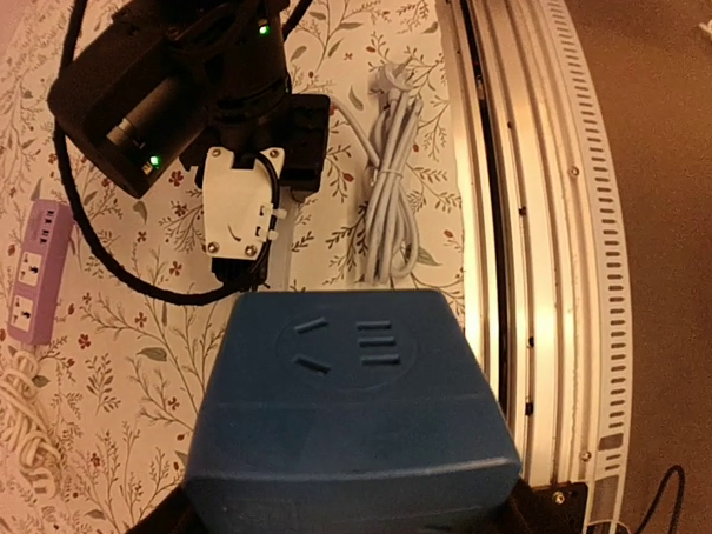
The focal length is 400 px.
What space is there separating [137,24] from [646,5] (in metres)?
0.638

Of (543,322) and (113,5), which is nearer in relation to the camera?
(543,322)

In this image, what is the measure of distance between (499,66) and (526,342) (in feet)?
0.947

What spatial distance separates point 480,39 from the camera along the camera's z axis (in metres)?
0.387

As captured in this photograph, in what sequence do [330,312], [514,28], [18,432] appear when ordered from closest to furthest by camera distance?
[330,312]
[18,432]
[514,28]

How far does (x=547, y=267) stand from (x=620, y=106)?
0.222 meters

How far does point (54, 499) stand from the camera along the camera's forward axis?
32.1cm

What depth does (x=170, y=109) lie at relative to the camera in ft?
0.510

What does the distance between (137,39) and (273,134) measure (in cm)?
11.7

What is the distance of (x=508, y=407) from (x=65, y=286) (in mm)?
468

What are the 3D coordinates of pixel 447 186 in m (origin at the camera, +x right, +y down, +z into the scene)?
(0.084, -0.074, 0.357)

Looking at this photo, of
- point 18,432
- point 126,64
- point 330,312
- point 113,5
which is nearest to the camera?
point 330,312

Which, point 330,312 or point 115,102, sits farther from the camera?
point 115,102

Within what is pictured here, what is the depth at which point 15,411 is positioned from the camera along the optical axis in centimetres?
30.7

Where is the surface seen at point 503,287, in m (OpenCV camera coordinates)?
(0.133, 0.019, 0.347)

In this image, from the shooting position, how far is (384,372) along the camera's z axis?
0.078m

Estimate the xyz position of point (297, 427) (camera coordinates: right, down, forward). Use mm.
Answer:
(-10, 28, 66)

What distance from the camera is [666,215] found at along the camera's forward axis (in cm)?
34.0

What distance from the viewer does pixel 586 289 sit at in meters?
0.333

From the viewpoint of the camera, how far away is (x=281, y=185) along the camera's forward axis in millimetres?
272

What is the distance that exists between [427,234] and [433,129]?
0.345ft

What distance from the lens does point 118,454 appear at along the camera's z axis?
12.94 inches
